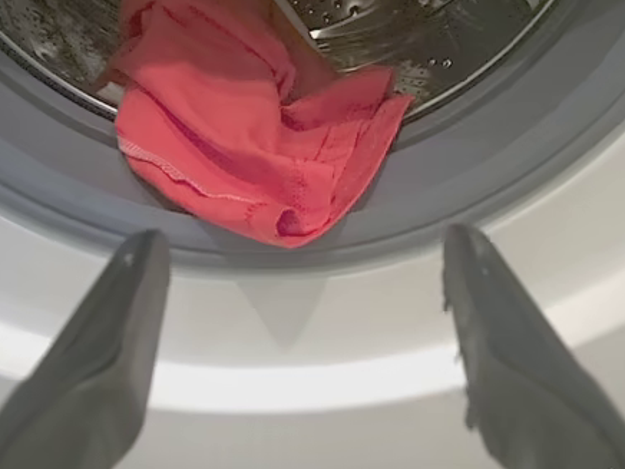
Determine the distance from pixel (296, 89) to pixel (621, 141). Measure in centimeters. Format: JSON
Answer:
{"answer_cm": 14.2}
How much distance lies between pixel (617, 178) and pixel (363, 101), point to point? Measure in centimeters. Format: JSON
Answer:
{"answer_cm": 11.2}
Between pixel (185, 377) and pixel (621, 141), which is nearer the lens? Format: JSON
Answer:
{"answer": "pixel (621, 141)"}
Check whether the distance from the camera to pixel (192, 89) exceeds 10 centimetres. Format: JSON
Answer:
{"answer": true}
